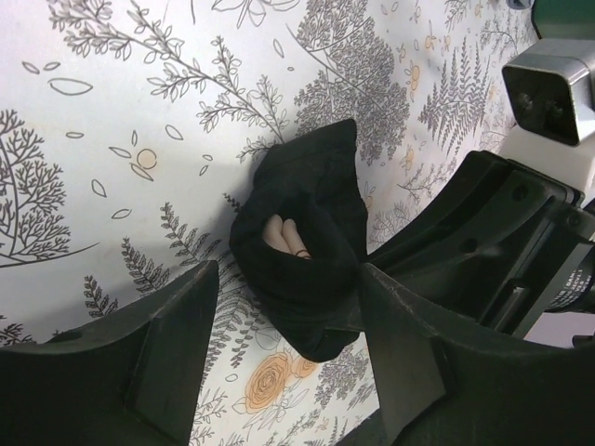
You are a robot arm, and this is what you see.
From the tips of the fingers, how far is it to the black fabric located at (304, 181)? Round it. -> 4 centimetres
For alignment with the floral cloth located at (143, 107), what lateral step should the arm take? Round it. -> left: 5 centimetres
Along the approach direction, how far is the floral cloth past the fingertips? Round it. -> 3 centimetres
